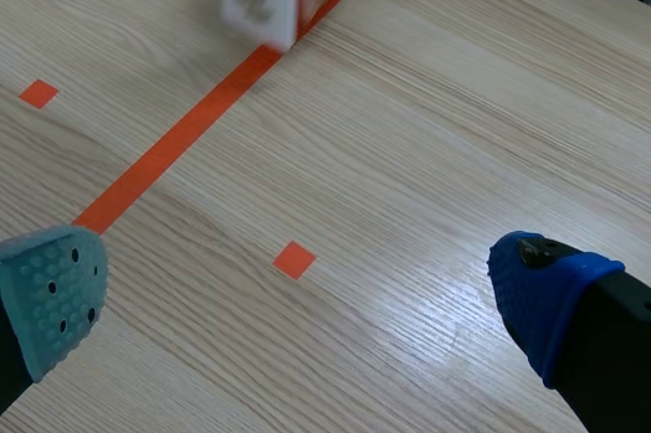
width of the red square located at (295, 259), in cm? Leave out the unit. 1.9
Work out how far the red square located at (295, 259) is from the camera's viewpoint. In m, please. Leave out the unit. 0.304
